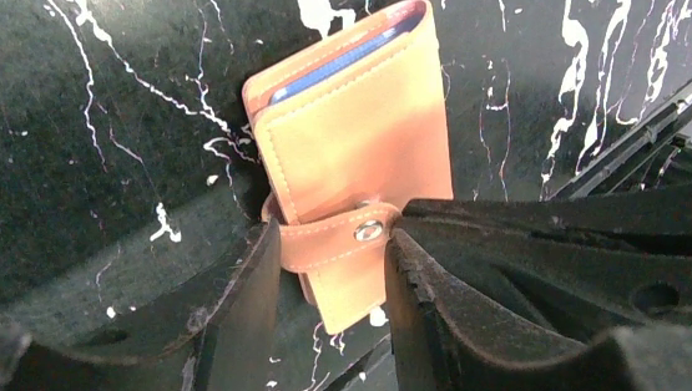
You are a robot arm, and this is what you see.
the surface at <485, 15> z-depth	216 mm
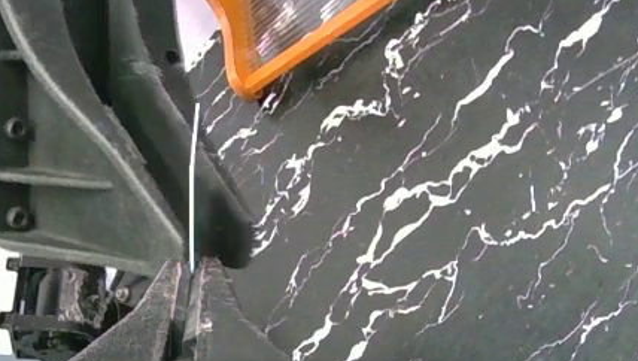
the surface at <216, 314> z-depth	104 mm
